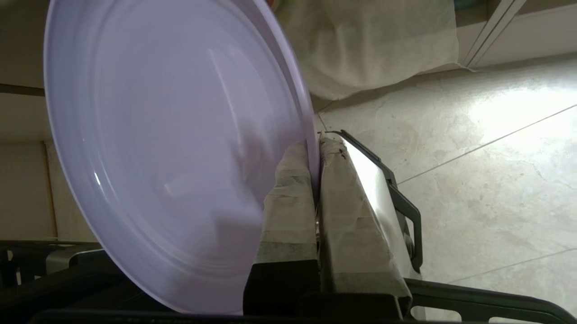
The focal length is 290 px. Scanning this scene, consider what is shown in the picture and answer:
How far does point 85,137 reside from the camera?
7.76 inches

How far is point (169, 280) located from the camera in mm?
196

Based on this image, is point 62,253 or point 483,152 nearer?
point 62,253

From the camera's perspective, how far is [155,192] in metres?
0.207

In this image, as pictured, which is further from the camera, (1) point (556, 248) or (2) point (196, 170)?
(1) point (556, 248)

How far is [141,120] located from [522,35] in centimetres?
62.6

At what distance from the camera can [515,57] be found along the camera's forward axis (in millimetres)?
657

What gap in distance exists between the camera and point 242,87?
155 mm

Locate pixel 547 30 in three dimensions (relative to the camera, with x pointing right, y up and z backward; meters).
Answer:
(0.437, 0.226, -0.488)

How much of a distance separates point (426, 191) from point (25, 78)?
989mm

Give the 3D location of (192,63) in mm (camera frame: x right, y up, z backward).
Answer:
(-54, 56, -163)

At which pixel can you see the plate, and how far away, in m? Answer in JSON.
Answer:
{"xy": [171, 148], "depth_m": 0.194}

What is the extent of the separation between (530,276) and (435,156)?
39.4cm

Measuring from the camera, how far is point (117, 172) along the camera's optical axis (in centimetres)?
20.6

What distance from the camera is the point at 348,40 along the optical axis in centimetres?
48.2

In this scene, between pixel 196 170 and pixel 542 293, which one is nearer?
pixel 196 170

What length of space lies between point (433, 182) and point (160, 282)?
2.699 feet

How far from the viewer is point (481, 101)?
2.554ft
